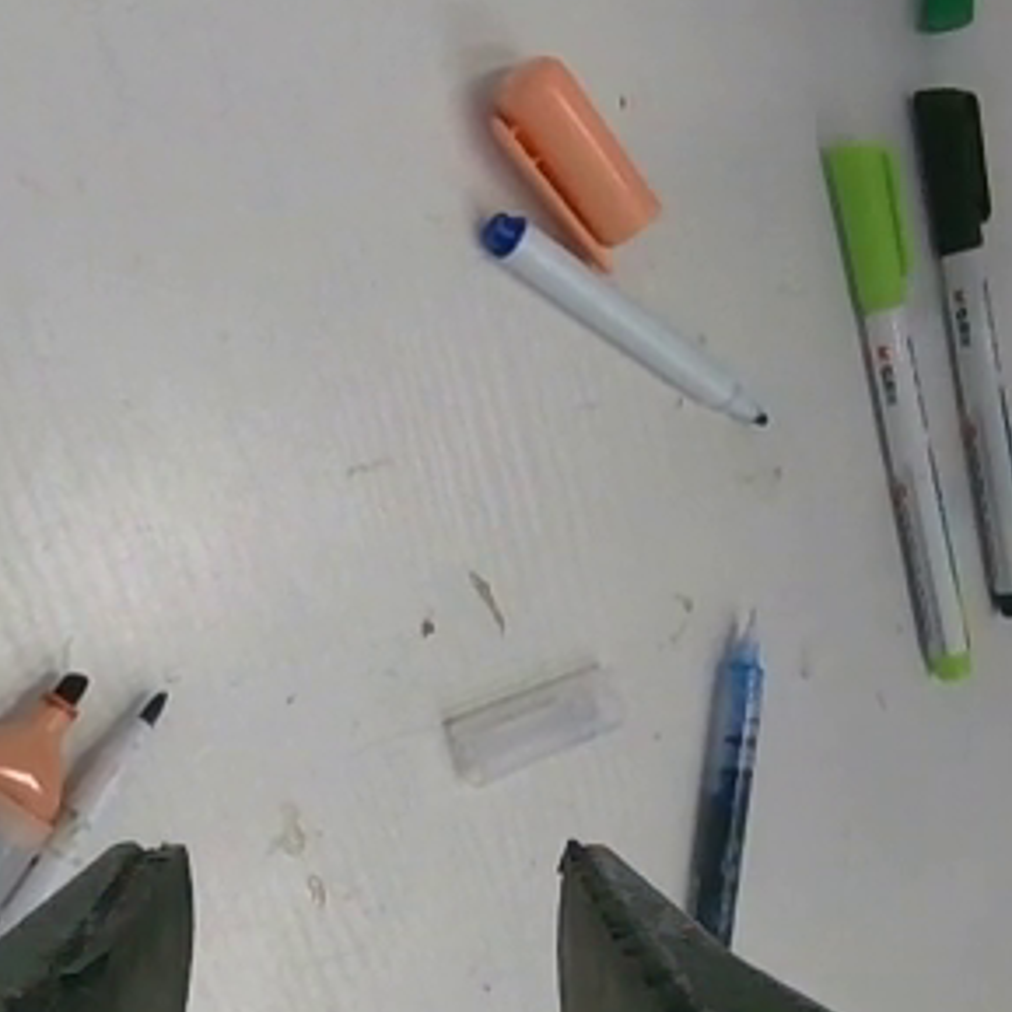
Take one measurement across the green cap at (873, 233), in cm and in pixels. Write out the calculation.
True span ≈ 4.1 cm
Edge pixels: (856, 145), (889, 310)
Span in pixels = √((889 - 856)² + (310 - 145)²) = 168 px
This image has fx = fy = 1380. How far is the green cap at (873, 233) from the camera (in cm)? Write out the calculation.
Depth = focal length × true span / span in pixels = 1380 × 4.1 / 168 = 33.7 cm
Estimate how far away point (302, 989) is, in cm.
28.6
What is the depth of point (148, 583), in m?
0.264
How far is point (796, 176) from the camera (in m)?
0.335
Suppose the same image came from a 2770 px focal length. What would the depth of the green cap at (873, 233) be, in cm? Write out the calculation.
Depth = focal length × true span / span in pixels = 2770 × 4.1 / 168 = 67.6 cm
